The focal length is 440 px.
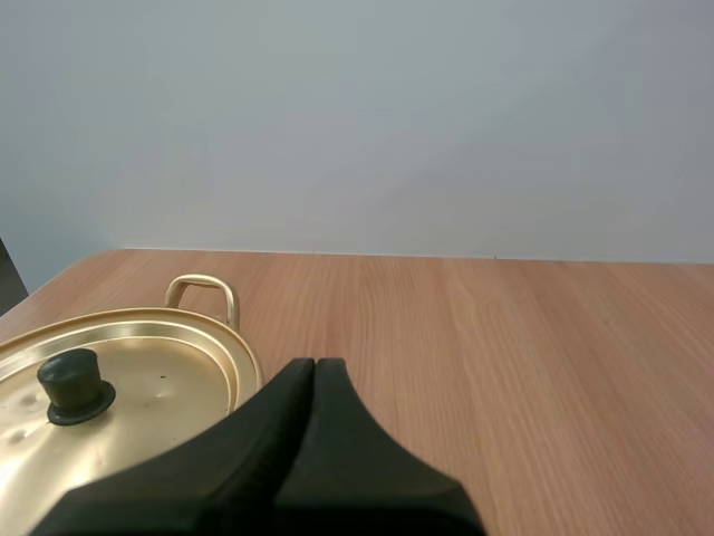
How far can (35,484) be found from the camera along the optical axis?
0.18 meters

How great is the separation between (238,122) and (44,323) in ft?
0.85

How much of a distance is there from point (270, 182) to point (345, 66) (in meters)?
0.14

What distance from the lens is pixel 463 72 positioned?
40.7 centimetres

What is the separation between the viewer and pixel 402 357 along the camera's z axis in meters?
0.35

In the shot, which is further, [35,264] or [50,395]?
[35,264]

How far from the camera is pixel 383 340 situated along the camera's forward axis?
0.37m

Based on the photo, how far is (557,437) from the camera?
10.98 inches

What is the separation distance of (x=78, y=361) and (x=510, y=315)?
0.33 meters

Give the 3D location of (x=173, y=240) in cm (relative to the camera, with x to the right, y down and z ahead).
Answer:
(-22.7, -3.1, 51.2)

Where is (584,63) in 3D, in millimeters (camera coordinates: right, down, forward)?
(204, -190, 400)

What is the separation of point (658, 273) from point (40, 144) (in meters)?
0.68

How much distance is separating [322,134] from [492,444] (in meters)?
0.32

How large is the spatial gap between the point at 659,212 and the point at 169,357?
1.661 feet

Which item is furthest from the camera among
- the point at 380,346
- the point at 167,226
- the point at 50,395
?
the point at 167,226

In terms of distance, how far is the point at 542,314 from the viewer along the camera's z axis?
0.40m

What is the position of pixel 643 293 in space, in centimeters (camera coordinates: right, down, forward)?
(27.8, 2.6, 43.0)

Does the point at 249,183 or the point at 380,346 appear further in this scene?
the point at 249,183

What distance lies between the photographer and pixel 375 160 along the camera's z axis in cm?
45.5

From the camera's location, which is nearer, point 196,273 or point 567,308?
point 567,308

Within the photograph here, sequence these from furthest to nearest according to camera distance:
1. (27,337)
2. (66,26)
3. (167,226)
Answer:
(167,226) → (66,26) → (27,337)

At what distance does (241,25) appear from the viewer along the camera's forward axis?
0.39 metres

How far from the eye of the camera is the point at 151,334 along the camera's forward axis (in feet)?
0.85
